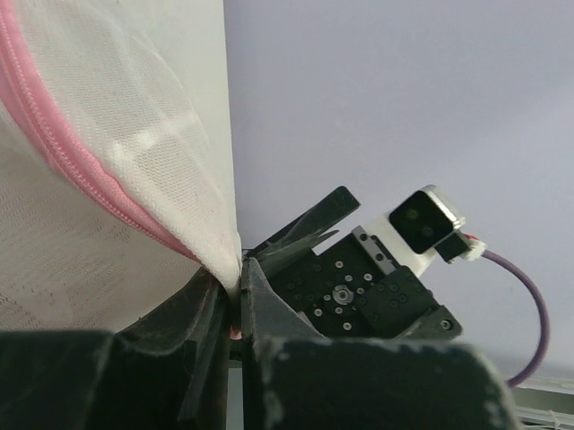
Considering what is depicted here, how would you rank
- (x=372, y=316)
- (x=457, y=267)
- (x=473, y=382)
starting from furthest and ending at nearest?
(x=457, y=267) → (x=372, y=316) → (x=473, y=382)

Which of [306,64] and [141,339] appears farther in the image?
[306,64]

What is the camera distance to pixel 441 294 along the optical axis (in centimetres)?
83.8

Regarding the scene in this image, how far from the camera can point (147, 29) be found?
492mm

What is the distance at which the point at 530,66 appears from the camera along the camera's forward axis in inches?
26.74

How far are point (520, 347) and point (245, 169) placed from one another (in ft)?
2.227

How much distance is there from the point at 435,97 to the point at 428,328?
55.6 cm

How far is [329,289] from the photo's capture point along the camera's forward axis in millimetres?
303

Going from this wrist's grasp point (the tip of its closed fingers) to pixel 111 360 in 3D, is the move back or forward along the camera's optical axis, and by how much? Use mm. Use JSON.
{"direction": "back", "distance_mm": 113}

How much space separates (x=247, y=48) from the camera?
0.772 metres

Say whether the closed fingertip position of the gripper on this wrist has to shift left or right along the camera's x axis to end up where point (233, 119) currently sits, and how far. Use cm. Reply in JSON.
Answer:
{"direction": "left", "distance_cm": 9.3}

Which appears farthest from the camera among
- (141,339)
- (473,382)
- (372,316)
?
(372,316)

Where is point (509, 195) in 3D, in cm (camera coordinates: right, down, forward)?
(39.9, -3.4, 73.9)

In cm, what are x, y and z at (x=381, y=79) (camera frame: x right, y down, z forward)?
(17.1, -24.9, 73.2)

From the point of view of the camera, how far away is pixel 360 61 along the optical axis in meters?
0.733

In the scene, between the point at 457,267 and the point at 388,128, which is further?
the point at 457,267

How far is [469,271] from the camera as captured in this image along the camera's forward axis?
2.663 ft

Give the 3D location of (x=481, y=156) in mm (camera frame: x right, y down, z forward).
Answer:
(344, -105, 729)

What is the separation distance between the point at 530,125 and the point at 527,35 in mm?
146

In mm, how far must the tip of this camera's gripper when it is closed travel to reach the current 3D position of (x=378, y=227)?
204

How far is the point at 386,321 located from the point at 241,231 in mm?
604

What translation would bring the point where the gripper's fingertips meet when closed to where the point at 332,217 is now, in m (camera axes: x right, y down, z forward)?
(0.054, -0.017, 0.152)

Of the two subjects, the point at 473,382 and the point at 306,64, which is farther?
the point at 306,64

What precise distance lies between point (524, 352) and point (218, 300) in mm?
934

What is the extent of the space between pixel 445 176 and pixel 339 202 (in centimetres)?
51.2

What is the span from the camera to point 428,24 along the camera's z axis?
0.697 metres

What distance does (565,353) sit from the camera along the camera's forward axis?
782 millimetres
